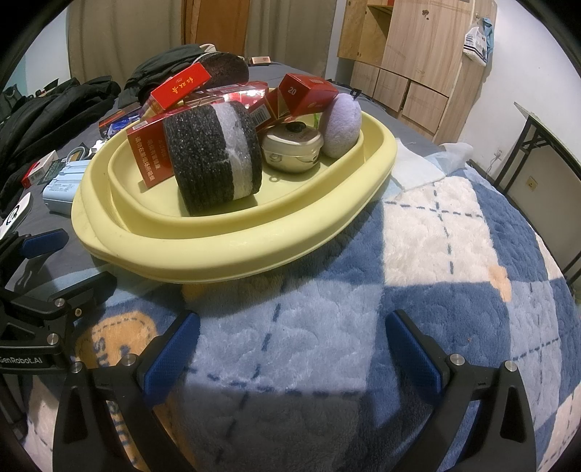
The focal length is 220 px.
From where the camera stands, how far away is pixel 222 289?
0.116 m

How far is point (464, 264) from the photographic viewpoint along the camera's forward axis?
121mm

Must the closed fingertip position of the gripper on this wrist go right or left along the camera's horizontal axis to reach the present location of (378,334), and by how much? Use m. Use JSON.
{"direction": "right", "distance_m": 0.043}

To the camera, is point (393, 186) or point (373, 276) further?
point (393, 186)

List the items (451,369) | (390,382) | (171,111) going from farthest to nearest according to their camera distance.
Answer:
(171,111), (390,382), (451,369)

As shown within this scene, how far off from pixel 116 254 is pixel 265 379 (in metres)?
0.089

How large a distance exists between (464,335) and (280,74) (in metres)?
0.562

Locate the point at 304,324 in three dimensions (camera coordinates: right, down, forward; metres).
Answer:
(0.006, 0.038, 0.107)

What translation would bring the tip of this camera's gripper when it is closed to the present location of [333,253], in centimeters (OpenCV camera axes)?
(2.4, -3.2, 0.2)

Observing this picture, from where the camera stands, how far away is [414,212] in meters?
0.149

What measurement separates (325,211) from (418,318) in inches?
3.11

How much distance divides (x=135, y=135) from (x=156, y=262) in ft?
0.395

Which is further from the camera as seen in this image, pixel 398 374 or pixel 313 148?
pixel 313 148

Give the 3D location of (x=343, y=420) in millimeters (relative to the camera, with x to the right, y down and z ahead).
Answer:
(23, 78, 77)

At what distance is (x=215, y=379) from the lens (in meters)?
0.088

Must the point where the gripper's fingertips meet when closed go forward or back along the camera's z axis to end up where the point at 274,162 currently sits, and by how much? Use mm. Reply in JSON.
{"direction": "forward", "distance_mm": 36}

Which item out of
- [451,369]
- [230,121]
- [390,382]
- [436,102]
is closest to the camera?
[451,369]

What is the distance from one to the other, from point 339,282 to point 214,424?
9.8 centimetres

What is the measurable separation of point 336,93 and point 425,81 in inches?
62.94

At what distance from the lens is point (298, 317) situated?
0.109 m

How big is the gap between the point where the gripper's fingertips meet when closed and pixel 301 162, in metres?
0.104

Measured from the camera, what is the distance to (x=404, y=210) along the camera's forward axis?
150 mm

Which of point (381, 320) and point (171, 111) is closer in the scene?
point (381, 320)

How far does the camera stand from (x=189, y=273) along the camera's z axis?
0.084 m

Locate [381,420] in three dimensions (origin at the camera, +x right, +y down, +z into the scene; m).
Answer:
(0.042, 0.081, 0.076)

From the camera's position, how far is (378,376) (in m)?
0.091

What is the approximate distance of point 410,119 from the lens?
4.278 ft
